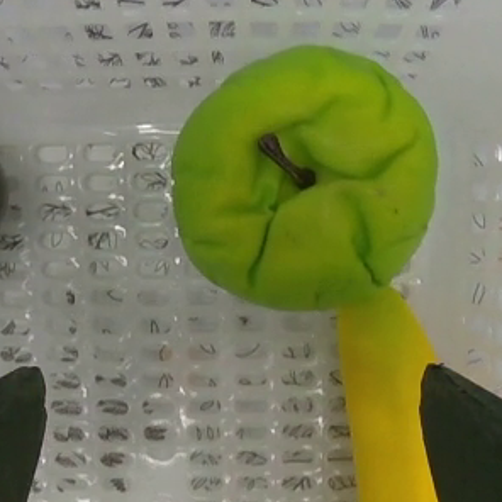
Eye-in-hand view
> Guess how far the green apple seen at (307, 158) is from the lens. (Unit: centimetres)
roughly 15.0 cm
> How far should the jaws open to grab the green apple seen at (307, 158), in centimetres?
roughly 6.2 cm
